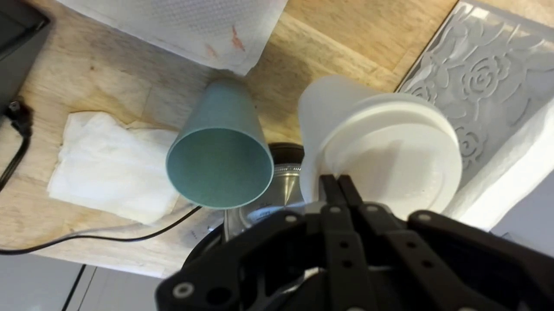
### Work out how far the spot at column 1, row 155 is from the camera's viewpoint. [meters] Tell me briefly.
Roughly 0.383m.

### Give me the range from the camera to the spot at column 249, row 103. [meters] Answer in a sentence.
The depth is 0.322m.

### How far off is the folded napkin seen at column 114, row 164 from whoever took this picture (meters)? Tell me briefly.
0.398m or so.

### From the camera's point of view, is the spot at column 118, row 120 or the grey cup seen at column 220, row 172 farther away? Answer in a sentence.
It's the spot at column 118, row 120.

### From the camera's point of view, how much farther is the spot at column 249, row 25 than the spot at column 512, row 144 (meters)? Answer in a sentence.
It's 0.081m deeper.

